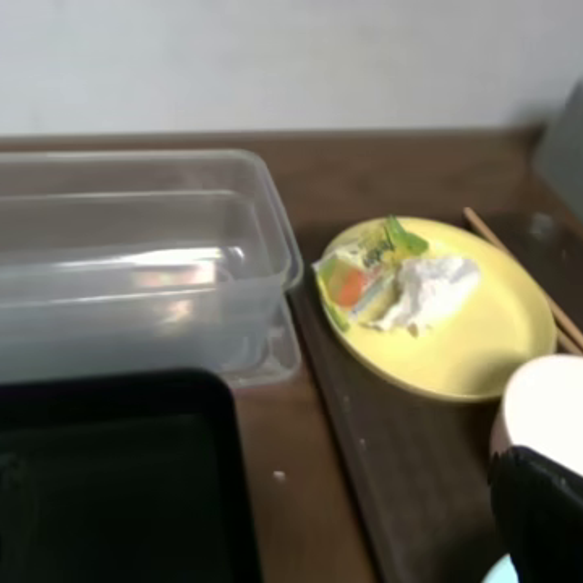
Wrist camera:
In which direction, right or left, would the white scrap at pixel (439, 280) travel across the frame if it were brought toward the middle?
Answer: left
If the camera pans steadily, which direction, right or left, keeps the pinkish bowl at pixel (580, 412) in view the longest?
Answer: right
To bring the pinkish bowl at pixel (580, 412) to the middle of the view, should the viewport pan left or right?
Answer: right
